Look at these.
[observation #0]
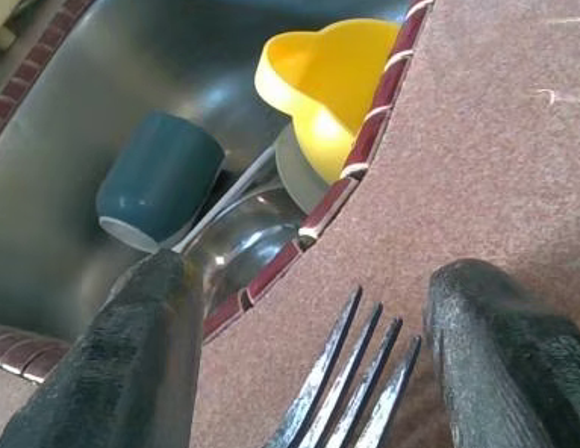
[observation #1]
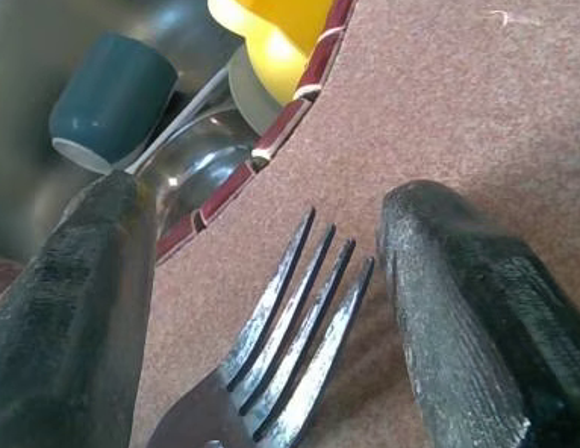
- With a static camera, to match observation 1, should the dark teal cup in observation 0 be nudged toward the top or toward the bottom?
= toward the top
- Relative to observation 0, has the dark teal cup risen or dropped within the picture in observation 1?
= risen
